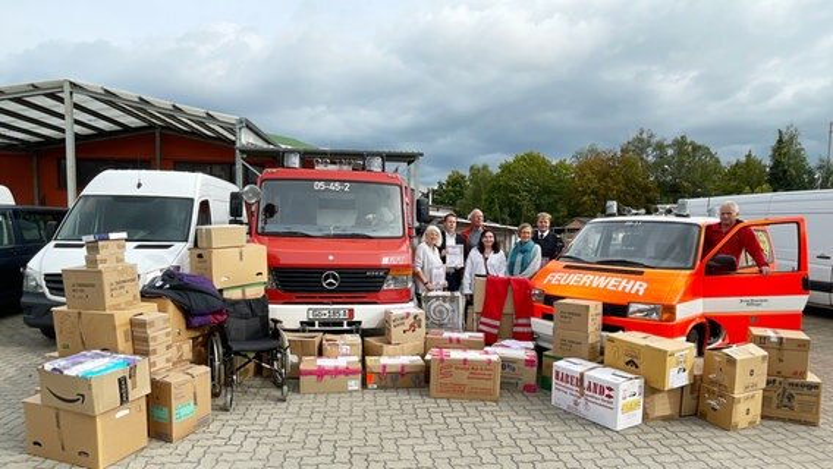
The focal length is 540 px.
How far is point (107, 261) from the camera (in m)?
4.16
